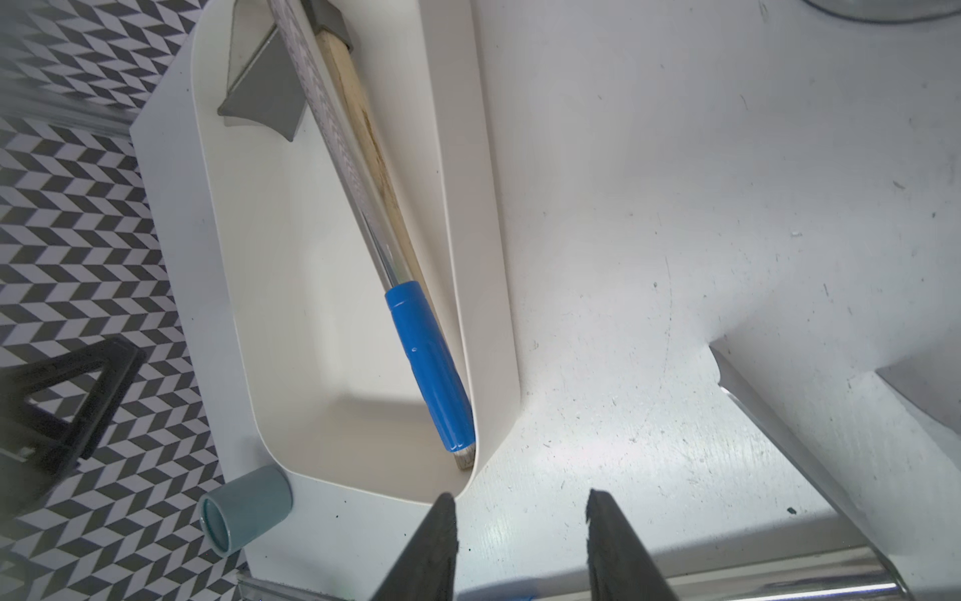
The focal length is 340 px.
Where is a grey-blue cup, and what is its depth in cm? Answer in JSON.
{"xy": [248, 506], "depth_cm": 40.0}
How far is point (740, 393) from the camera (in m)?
0.189
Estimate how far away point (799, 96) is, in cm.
17.1
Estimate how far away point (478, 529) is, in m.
0.297
